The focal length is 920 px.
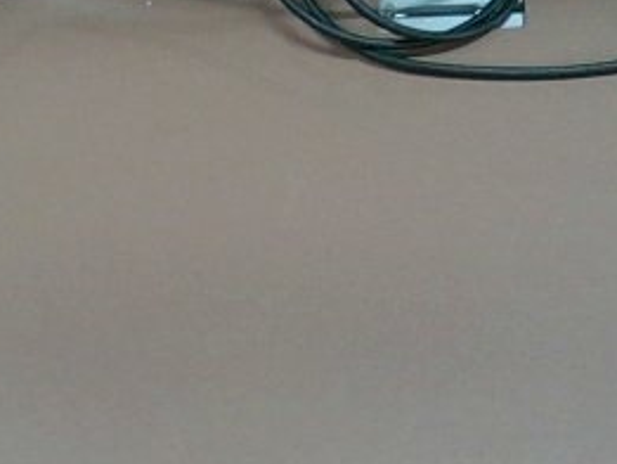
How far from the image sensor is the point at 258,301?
1.483 feet

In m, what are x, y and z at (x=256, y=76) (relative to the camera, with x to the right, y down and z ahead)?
(-0.030, -0.084, 0.522)

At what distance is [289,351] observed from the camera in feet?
1.433

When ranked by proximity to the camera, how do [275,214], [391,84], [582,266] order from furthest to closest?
[391,84] > [275,214] > [582,266]

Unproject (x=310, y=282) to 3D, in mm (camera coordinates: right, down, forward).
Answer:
(1, 26, 454)

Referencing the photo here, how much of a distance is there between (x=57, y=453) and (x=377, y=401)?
0.154 m

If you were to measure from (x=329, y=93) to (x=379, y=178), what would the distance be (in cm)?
6.1

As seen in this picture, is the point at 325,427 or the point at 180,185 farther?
the point at 180,185

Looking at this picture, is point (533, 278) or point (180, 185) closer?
point (533, 278)

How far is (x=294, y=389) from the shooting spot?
0.427m

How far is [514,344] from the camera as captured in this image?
42.6 cm

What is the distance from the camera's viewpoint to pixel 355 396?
1.383 feet

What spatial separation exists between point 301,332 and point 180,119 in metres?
0.147

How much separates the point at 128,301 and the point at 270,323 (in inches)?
2.95

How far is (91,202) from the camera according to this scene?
1.620 feet

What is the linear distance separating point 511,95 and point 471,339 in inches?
5.44

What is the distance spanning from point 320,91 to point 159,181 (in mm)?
99

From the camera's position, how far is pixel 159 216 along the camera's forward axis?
0.484 metres

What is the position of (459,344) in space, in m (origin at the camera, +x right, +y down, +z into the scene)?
(0.070, 0.053, 0.429)

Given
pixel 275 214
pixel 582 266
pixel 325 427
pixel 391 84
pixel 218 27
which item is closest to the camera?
pixel 325 427

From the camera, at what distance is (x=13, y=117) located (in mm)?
530

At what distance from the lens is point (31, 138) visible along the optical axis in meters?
0.520

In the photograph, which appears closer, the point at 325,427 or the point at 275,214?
the point at 325,427
